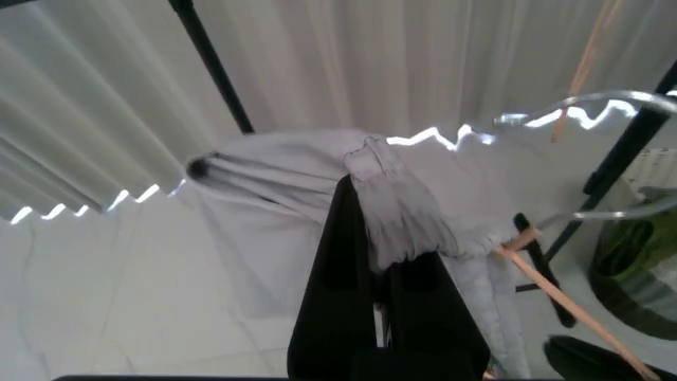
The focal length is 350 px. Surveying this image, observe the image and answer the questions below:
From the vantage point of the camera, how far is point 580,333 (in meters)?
1.03

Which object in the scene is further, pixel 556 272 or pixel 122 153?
pixel 122 153

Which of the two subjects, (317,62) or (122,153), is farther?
(122,153)

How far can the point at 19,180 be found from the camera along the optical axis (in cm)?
156.6

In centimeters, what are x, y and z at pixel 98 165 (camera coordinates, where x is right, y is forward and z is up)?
(-108.6, 154.8, 11.8)

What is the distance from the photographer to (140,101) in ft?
4.29

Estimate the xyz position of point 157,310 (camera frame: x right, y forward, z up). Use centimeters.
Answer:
(-73.3, 138.6, -48.5)

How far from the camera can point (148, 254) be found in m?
1.54

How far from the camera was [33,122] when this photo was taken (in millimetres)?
1318

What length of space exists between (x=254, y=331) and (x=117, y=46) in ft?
3.60

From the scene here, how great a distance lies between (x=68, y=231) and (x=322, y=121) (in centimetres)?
138.9

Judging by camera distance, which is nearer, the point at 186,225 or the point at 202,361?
the point at 202,361

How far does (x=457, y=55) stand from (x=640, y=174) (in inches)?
26.67

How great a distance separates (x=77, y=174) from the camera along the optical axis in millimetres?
1563

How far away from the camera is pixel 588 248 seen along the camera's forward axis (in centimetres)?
119.8

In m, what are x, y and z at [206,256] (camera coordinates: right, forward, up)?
(-0.563, 1.478, -0.281)

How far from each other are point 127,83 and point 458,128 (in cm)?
133.8

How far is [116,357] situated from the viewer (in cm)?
130.5

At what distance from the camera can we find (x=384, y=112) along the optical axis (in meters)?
1.49

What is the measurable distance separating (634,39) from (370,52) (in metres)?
0.97

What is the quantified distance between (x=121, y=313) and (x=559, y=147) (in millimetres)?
1963
